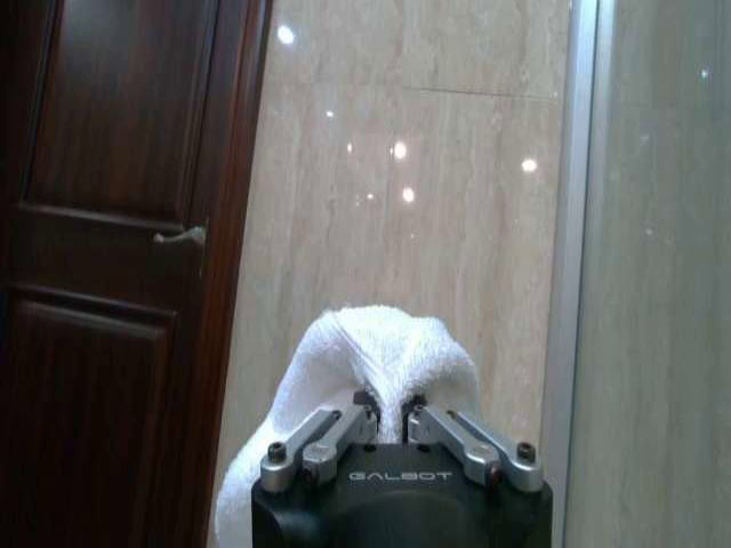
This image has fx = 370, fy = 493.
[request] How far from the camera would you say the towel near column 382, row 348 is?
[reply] 205 millimeters
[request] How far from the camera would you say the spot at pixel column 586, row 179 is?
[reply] 539 millimeters
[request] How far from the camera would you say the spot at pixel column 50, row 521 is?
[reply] 786 millimeters
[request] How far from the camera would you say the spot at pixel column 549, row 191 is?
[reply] 582 millimeters
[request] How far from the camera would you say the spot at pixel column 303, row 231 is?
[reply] 638 millimeters
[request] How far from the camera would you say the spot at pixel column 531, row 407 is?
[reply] 555 millimeters
